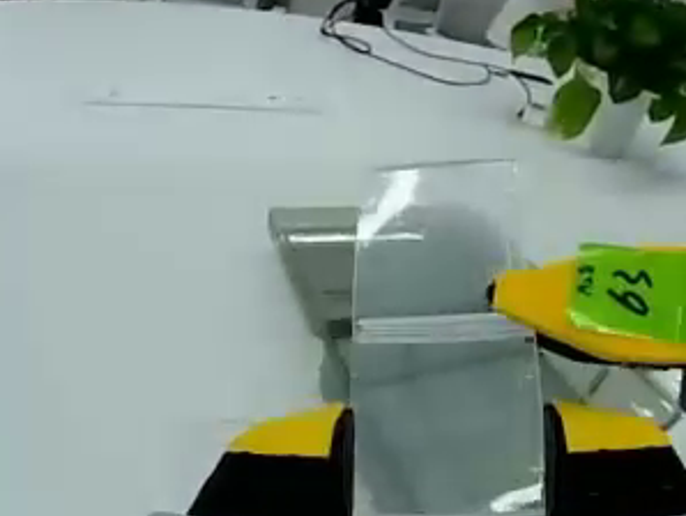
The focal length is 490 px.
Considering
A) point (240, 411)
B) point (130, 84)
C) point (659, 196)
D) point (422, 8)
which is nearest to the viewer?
point (240, 411)

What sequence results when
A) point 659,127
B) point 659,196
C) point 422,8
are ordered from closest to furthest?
point 659,196, point 659,127, point 422,8

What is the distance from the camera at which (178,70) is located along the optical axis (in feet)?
1.937

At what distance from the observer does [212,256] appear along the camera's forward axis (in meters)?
0.319

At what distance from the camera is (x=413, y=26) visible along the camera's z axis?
255.1 cm

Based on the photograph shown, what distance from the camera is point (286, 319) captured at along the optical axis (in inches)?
11.35

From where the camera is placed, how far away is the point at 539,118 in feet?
2.346

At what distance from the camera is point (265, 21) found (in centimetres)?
91.8

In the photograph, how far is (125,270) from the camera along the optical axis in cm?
29.0

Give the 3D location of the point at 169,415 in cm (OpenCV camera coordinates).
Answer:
(-8.7, 7.7, 21.9)

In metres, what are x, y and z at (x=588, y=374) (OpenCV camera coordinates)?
(0.144, 0.075, 0.262)

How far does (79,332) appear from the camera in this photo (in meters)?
0.243

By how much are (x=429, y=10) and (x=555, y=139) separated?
231.6 cm

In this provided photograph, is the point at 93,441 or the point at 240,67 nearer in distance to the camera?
the point at 93,441

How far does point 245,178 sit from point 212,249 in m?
0.102

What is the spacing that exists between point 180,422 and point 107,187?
0.217m

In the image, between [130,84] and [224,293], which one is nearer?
[224,293]

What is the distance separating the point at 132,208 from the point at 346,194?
18.1cm

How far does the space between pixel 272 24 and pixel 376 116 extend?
1.579 ft

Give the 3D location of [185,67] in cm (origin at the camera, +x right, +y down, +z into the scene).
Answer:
(-22.4, -24.6, 60.2)

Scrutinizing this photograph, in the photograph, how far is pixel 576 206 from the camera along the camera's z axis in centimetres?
49.1

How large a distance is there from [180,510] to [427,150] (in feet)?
1.471

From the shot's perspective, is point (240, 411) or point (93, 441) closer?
point (93, 441)
